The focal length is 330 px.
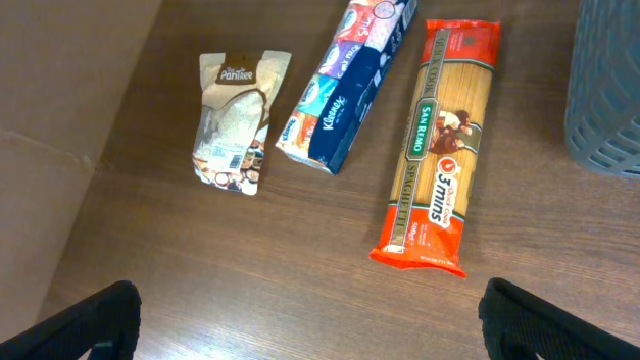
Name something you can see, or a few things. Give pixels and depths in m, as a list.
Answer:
- blue-and-white tissue pack (347, 83): 0.396 m
- long red-and-orange spaghetti packet (436, 150): 0.359 m
- small beige stand-up pouch (232, 119): 0.477 m
- brown wooden counter (302, 253): 0.413 m

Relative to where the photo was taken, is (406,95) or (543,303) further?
(406,95)

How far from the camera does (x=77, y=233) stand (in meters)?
0.547

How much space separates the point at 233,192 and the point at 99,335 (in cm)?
40.3

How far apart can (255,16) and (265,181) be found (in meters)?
0.295

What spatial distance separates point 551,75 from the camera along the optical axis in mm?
378

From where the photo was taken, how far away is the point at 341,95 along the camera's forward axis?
0.392 meters

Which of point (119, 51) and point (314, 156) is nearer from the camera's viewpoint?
point (314, 156)

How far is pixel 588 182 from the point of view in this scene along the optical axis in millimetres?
336

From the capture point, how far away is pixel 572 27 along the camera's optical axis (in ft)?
1.267

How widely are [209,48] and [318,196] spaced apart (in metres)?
0.342

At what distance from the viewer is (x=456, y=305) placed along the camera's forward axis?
0.343 m

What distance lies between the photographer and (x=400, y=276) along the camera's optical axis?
0.368 meters

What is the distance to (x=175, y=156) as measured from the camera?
0.524m

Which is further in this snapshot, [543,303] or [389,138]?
[389,138]

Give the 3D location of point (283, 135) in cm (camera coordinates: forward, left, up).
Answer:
(40.7, 4.5, 5.5)

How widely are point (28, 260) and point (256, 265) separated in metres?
0.373

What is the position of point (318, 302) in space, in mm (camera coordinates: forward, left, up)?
(389, 1, -144)
